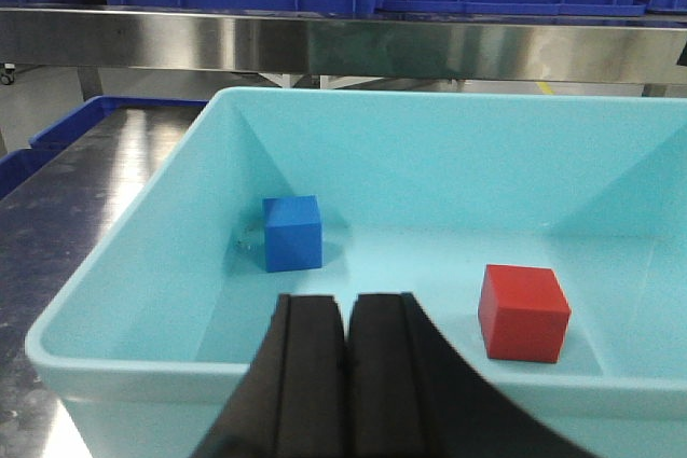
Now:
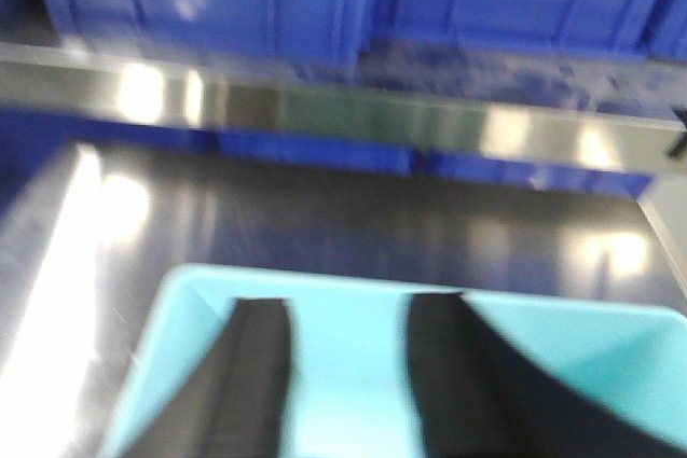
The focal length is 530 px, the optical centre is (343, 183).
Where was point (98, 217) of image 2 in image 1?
[146, 143]
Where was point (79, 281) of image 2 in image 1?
[128, 176]
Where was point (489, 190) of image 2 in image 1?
hidden
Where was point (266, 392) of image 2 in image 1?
on the gripper
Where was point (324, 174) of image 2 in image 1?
hidden
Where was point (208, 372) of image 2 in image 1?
on the gripper
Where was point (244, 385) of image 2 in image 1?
on the gripper
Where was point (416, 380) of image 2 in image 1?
on the gripper
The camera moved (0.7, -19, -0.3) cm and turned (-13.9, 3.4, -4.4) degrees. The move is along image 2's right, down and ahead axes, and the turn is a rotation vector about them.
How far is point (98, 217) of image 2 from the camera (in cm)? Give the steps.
Match in image 1: (146, 143)
Lens distortion: small
Without the rotation = (146, 143) rotated by (13.9, -3.4, 4.4) degrees = (107, -12)
Parallax in y = -12 − 217 = -229 px
Pixels from centre = -12 − 183 = -195 px
Depth = (focal length × move down − pixels from centre × move ahead) / parallax = (530 × (-19) − (-195) × (-0.3)) / (-229) = (-10070 − 58.5) / (-229) = -10128.5 / (-229) = 44.2 cm
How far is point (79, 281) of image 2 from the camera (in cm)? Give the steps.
Match in image 1: (128, 176)
Lens distortion: small
Without the rotation = (128, 176) rotated by (13.9, -3.4, 4.4) degrees = (88, 23)
Parallax in y = 23 − 281 = -258 px
Pixels from centre = 23 − 183 = -160 px
Depth = (focal length × move down − pixels from centre × move ahead) / parallax = (530 × (-19) − (-160) × (-0.3)) / (-258) = (-10070 − 48) / (-258) = -10118 / (-258) = 39.2 cm
